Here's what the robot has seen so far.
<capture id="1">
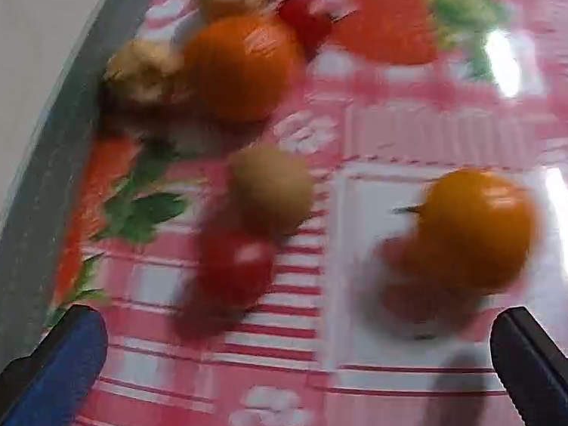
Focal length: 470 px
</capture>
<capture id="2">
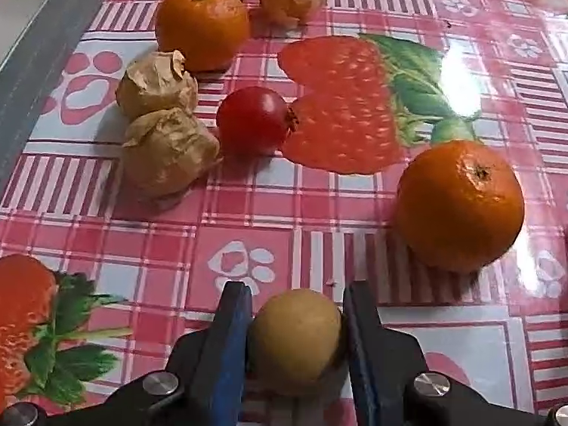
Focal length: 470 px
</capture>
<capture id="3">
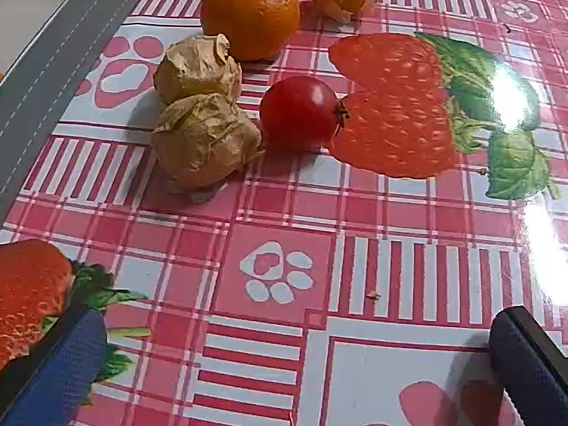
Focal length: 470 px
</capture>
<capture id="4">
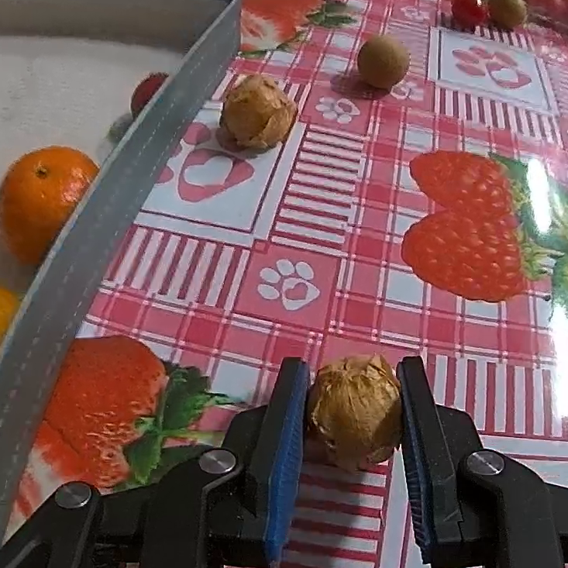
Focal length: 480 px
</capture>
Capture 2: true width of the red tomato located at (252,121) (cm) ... 2.5
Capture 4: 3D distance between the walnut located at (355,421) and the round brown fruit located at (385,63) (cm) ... 16.6
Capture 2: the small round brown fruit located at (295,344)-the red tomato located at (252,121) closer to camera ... small round brown fruit
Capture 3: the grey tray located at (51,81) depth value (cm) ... 14.6
